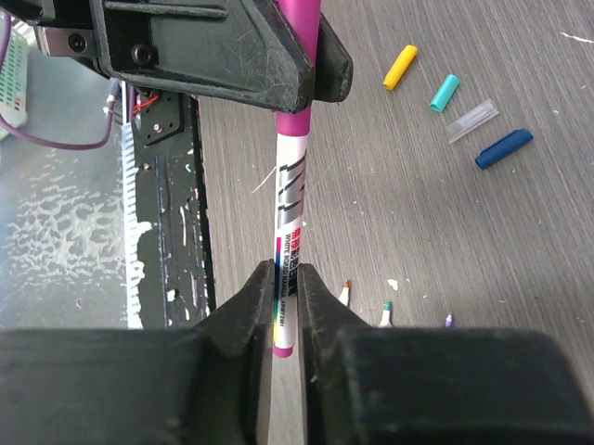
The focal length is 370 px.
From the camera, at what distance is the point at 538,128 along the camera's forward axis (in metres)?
0.283

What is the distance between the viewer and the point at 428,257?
0.997 ft

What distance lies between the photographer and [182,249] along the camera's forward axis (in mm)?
431

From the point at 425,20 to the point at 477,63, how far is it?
7.0 centimetres

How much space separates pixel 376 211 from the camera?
33.2 centimetres

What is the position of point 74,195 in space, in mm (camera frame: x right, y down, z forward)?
(-331, -48, 550)

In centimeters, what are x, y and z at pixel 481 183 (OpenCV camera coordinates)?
(15.4, -3.6, 29.6)

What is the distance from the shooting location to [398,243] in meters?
0.318

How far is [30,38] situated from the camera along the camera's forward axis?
706 mm

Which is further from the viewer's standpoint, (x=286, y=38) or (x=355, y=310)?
(x=355, y=310)

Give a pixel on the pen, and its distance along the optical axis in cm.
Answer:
(290, 199), 12.4 cm

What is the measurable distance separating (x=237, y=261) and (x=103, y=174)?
0.277 m

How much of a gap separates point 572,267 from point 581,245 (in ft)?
0.057

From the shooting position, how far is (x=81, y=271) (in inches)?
20.05

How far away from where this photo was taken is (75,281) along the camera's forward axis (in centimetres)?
51.1

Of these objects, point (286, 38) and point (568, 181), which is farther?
point (568, 181)

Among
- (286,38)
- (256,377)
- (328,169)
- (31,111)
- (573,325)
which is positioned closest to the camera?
(256,377)

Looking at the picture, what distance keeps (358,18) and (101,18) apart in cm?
32.4
